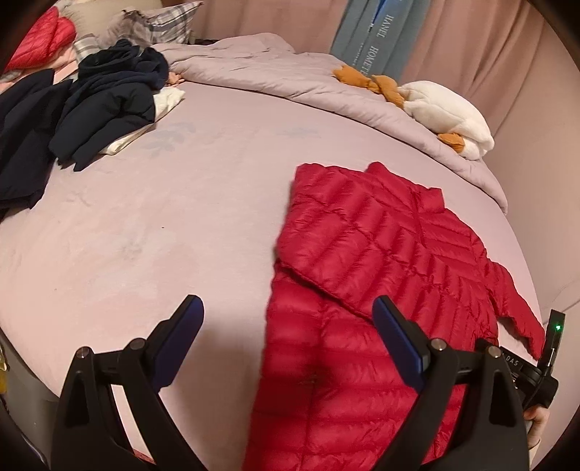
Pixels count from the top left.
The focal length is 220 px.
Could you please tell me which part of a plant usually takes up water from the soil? The roots
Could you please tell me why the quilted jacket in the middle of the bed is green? The quilted jacket in the middle of the bed is actually red.
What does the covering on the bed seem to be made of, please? Soft woven fabric
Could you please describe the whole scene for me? A red quilted jacket lies partly folded on a bed with a pale pinkish sheet, with black gripper parts in the foreground. Dark clothing is piled on the left side of the bed, and a white plush toy with orange parts rests near the far edge. Pinkish-beige curtains hang in the background.
Estimate the true distance between the rumpled duvet at (x=290, y=75) and the pale lilac bed sheet at (x=163, y=225). (in millimeters) Number only. 649
